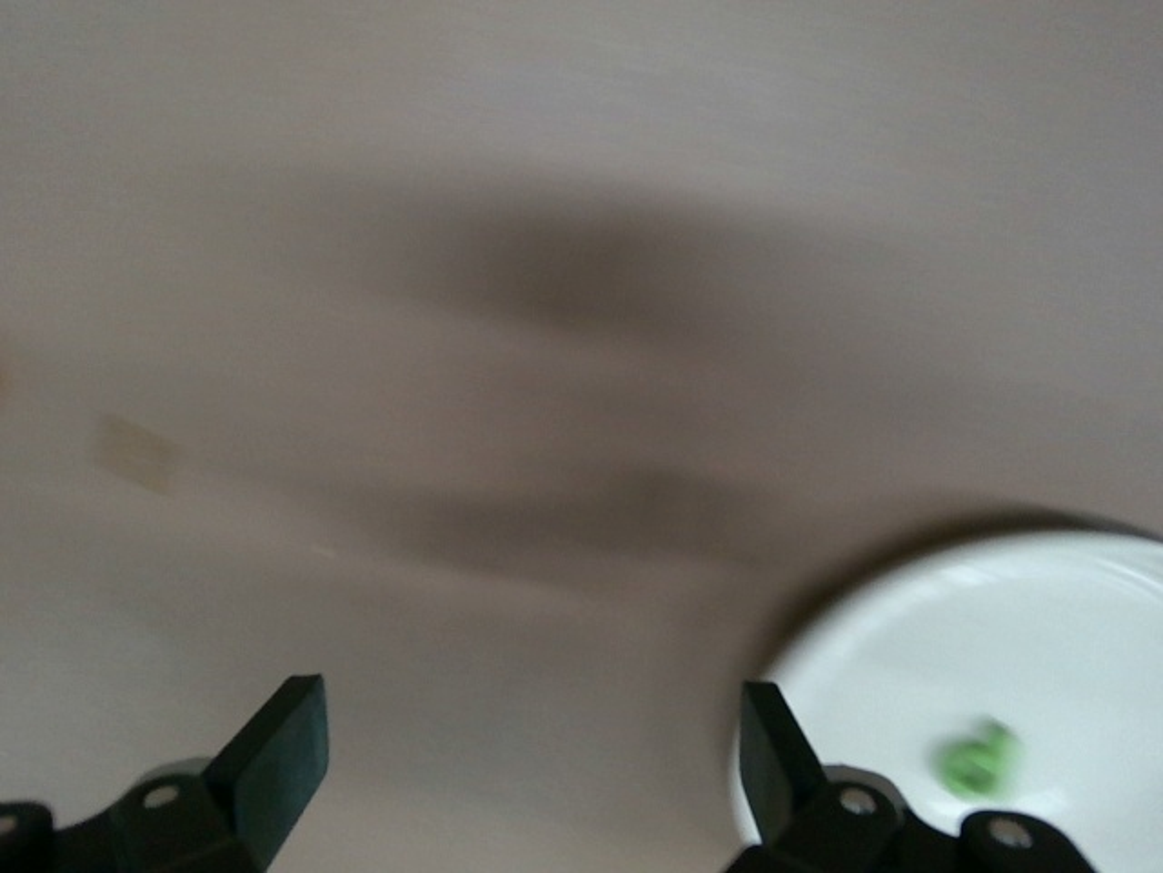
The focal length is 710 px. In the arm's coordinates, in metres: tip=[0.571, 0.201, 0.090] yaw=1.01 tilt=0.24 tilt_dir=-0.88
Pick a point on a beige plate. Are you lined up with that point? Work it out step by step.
Beige plate: pixel (1018, 619)
Going straight down, the gripper lands at: (573, 517)
Offset right in the image ≈ 0.159 m
Offset up in the image ≈ -0.033 m
Image right, in the arm's axes = (cos(yaw), sin(yaw)) = (cos(1.01), sin(1.01)) = (0.532, 0.847)
Image up, in the arm's axes = (-sin(yaw), cos(yaw)) = (-0.847, 0.532)
Move = offset right × image right + offset up × image up = 0.159 × (0.532, 0.847) + (-0.033) × (-0.847, 0.532) = (0.113, 0.117) m
New position = tip + move = (0.571, 0.201) + (0.113, 0.117) = (0.684, 0.318) m
Distance to move = √(0.113² + 0.117²) = 0.163 m
Lined up (within 0.02 m)? 0.163 ≥ 0.02, so no
